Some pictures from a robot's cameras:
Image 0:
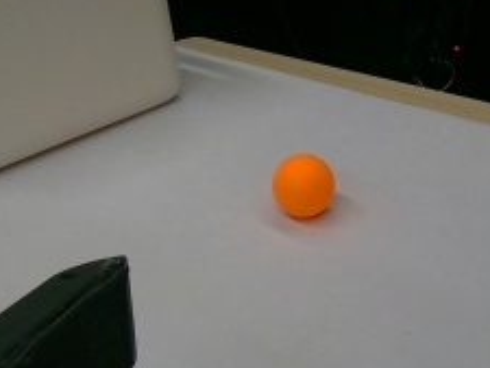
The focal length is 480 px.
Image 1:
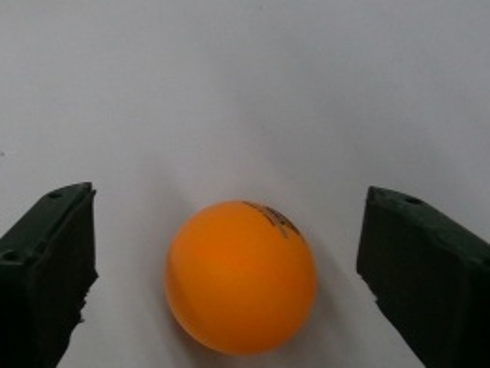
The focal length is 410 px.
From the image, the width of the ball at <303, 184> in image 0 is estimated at 4cm.
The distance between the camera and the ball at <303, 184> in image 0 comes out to 29cm.
